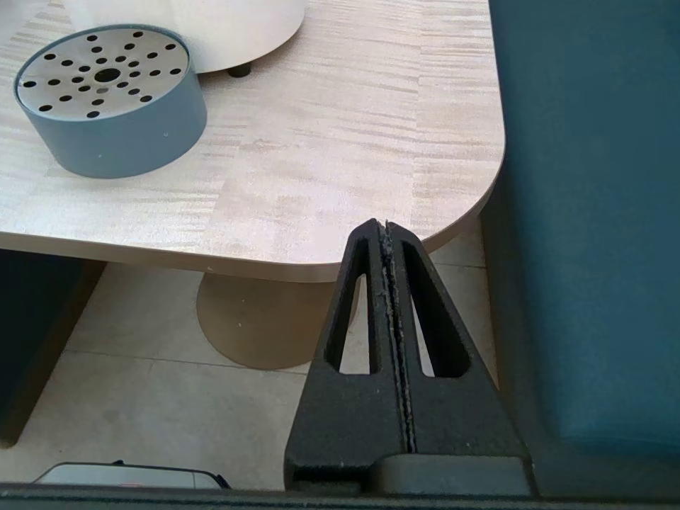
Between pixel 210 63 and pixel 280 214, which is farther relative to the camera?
pixel 210 63

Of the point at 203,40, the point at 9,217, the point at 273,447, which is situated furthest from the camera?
the point at 273,447

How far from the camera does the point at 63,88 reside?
0.311 meters

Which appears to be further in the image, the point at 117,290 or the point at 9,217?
the point at 117,290

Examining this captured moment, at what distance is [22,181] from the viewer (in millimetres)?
320

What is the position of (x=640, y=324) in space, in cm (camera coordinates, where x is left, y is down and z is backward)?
(-37.9, 8.7, -56.4)

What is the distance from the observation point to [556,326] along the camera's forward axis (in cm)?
58.3

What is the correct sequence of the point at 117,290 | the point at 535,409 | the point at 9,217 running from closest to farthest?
the point at 9,217 < the point at 535,409 < the point at 117,290

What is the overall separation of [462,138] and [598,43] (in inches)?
32.24

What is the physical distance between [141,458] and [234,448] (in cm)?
19.3

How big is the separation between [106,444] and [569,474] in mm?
872

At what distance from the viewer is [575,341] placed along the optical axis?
0.559 m

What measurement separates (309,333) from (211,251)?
0.798m

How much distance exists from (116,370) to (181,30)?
894 mm

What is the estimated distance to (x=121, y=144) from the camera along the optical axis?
304 millimetres

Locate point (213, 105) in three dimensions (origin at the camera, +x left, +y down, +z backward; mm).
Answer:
(105, -123, -374)

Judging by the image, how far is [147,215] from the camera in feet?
0.989

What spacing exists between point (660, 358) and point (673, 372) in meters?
0.021

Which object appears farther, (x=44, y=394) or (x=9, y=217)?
(x=44, y=394)

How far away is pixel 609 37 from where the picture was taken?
3.099 feet

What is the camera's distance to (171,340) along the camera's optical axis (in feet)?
3.497

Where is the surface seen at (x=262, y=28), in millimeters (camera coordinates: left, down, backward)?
(65, -189, -378)

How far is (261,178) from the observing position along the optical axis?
32.2 centimetres
